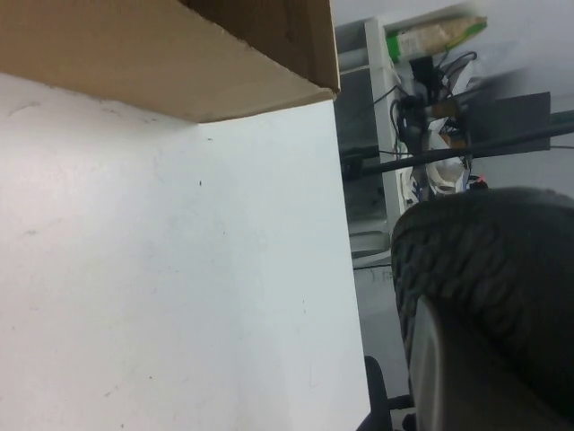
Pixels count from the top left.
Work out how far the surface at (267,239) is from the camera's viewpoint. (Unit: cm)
56.8
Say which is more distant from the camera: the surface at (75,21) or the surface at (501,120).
surface at (501,120)
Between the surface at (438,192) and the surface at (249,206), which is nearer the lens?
surface at (249,206)
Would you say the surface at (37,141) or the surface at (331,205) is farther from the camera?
surface at (331,205)
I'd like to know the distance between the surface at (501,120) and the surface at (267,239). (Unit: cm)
157.8
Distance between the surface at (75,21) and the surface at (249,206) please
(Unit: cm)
31.5
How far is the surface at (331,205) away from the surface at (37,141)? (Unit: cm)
51.6
